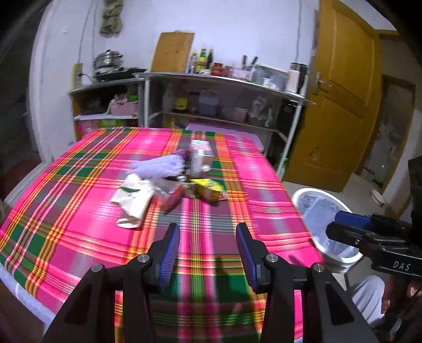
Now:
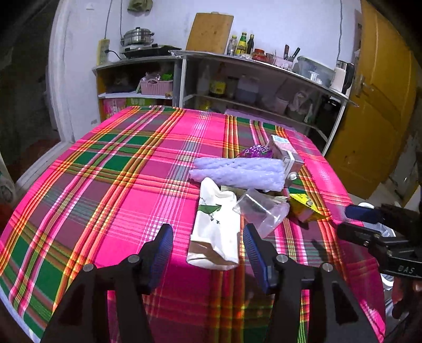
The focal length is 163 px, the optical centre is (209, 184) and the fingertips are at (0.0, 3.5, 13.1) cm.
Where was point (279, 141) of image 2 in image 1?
[197, 143]
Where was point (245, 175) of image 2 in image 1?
[156, 168]
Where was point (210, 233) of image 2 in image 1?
[123, 201]
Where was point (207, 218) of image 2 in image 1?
[125, 194]
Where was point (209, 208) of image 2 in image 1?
[129, 190]
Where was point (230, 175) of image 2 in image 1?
[148, 170]
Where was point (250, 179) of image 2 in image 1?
[159, 170]
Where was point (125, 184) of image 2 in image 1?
[89, 185]
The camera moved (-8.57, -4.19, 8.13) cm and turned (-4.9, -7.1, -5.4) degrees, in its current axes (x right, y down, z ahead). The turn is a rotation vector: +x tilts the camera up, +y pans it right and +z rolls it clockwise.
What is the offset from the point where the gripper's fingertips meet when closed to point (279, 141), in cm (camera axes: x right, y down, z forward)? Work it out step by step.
Same point in image 1: (197, 143)
Lens distortion: too large to triangulate
Depth by eye ≈ 23.4 cm
Right of the camera ≈ 11.1 cm
Down from the camera ≈ -6.8 cm
From the fingertips = (right, down, depth) − fingertips = (11.1, -6.8, 23.4) − (0.0, 3.5, 13.1) = (11.1, -10.3, 10.3) cm
Is that point where the fingertips would close? no
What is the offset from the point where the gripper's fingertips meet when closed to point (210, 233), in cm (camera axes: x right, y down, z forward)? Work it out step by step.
Same point in image 1: (123, 201)
Lens distortion: too large to triangulate
Depth by eye ≈ 11.6 cm
Right of the camera = (x − centre x) × depth / focal length = (210 − 209) × 11.6 / 163 = 0.1 cm
Down from the camera = (y − centre y) × depth / focal length = (233 − 184) × 11.6 / 163 = 3.5 cm
From the fingertips = (right, down, depth) − fingertips = (0.1, 3.5, 11.6) − (0.0, 3.5, 13.1) = (0.1, 0.0, -1.5) cm
Is that point where the fingertips would close? yes
